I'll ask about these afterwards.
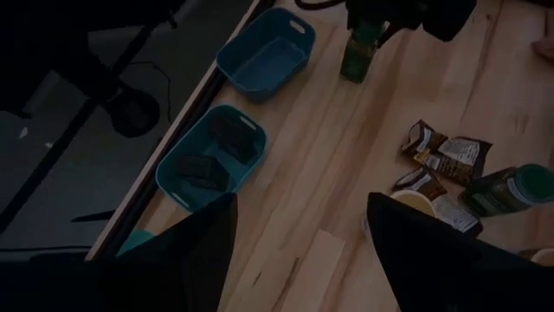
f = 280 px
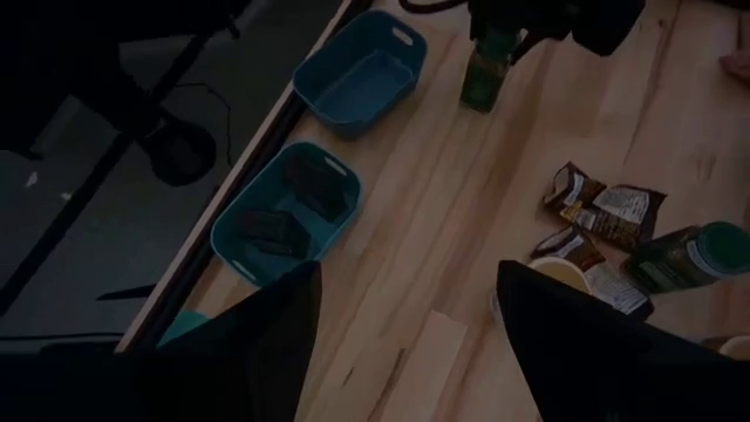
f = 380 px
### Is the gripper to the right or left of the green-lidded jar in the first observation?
left

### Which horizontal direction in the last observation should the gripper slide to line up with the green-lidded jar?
right

